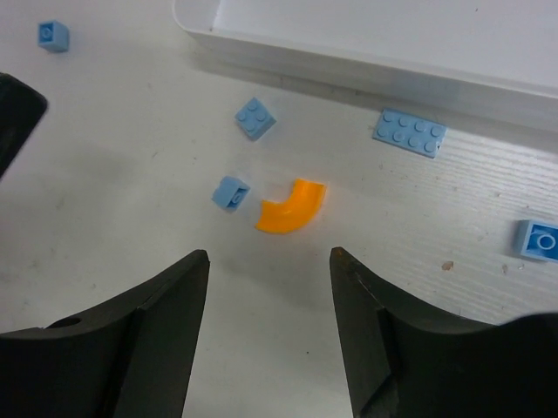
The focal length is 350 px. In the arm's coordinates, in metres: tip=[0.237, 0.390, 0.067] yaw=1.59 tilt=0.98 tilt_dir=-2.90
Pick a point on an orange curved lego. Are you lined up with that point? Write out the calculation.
Orange curved lego: pixel (292, 206)
Where the gripper would land if lowered vertically: (295, 251)
Error right in the image ~ 0.000 m
Error up in the image ~ 0.025 m
Image right, in the arm's axes = (cos(yaw), sin(yaw)) = (cos(1.59), sin(1.59)) = (-0.019, 1.000)
Image up, in the arm's axes = (-sin(yaw), cos(yaw)) = (-1.000, -0.019)
Move = error right * image right + error up * image up = 0.000 * (-0.019, 1.000) + 0.025 * (-1.000, -0.019) = (-0.025, 0.000) m
Goal = tip + move = (0.237, 0.390) + (-0.025, 0.000) = (0.212, 0.390) m
Distance to move = sqrt((-0.025)**2 + 0.000**2) = 0.025 m
Lined up (within 0.02 m)? 0.025 >= 0.02, so no
